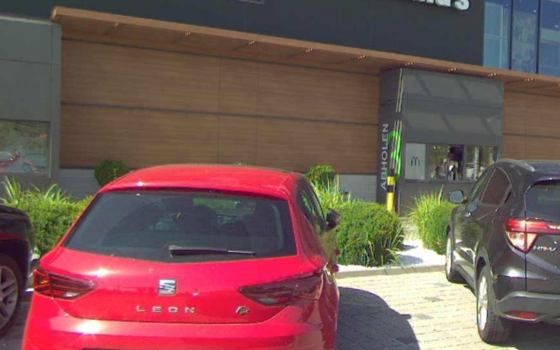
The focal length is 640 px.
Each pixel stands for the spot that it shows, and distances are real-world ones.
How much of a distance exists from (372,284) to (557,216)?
122 inches

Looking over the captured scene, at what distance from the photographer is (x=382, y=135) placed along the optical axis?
56.3ft

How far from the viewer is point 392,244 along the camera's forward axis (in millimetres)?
8909

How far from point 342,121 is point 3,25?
8187 mm

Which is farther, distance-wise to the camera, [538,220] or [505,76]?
[505,76]

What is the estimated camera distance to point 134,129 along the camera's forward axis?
14971mm

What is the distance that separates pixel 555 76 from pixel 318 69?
7327mm

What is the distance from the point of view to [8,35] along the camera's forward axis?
12.9m

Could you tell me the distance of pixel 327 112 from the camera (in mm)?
16924

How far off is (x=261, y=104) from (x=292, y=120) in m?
0.93

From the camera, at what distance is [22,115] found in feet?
42.6

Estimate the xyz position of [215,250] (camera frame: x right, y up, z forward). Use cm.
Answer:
(-32, -38, 337)

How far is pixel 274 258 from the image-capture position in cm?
336

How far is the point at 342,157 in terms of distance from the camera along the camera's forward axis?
675 inches

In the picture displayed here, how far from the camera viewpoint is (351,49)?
1540 centimetres

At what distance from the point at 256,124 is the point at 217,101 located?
1.13 meters

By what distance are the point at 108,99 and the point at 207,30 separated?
273 centimetres

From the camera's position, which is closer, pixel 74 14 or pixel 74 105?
pixel 74 14

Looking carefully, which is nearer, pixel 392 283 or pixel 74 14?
pixel 392 283

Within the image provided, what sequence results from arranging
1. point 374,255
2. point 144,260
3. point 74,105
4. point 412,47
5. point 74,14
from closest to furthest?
point 144,260 → point 374,255 → point 74,14 → point 74,105 → point 412,47

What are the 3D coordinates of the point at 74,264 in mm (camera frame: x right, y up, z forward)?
(-1016, -430, 3376)

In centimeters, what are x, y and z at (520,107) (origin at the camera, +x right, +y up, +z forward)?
(774, 209, 1971)

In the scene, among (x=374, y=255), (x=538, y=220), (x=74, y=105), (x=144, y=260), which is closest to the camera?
(x=144, y=260)
